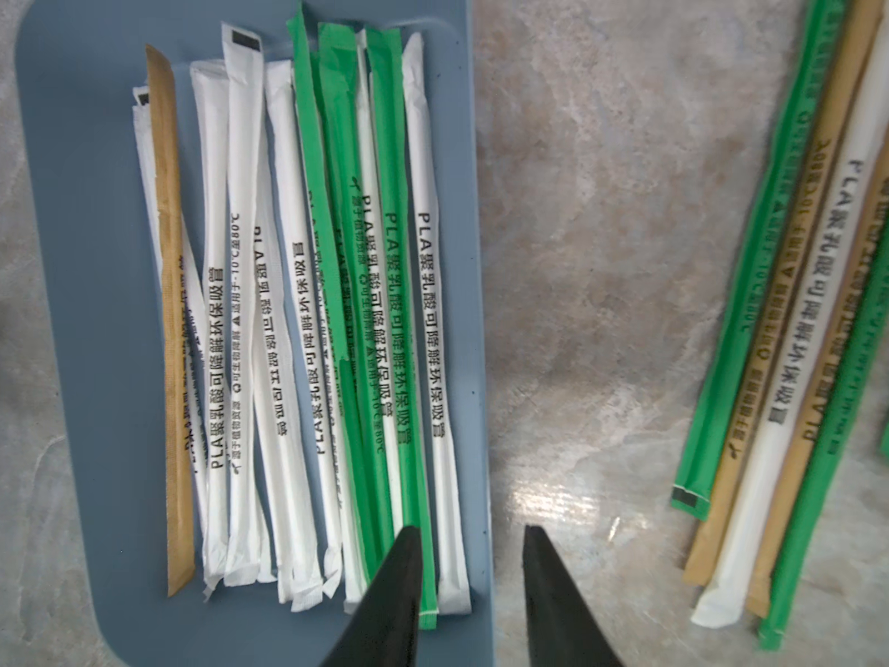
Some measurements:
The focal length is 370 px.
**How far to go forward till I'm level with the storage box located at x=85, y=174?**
114 mm more.

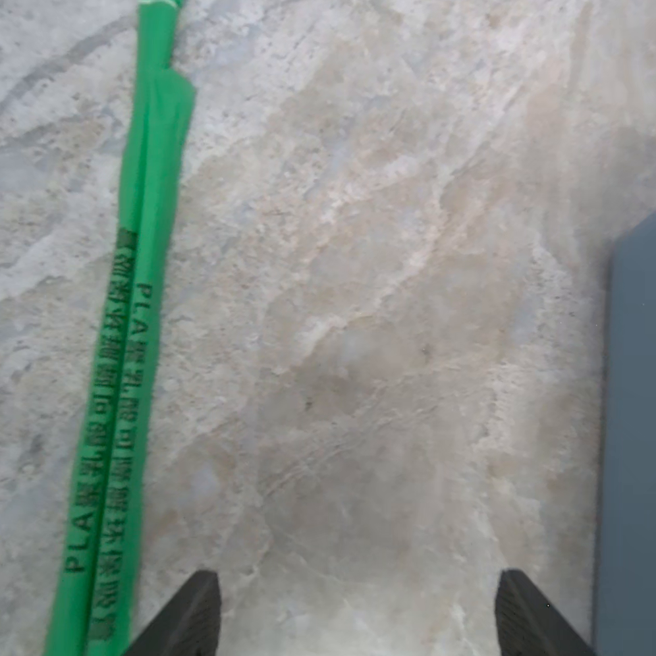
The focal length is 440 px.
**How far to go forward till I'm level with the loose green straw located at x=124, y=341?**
50 mm more.

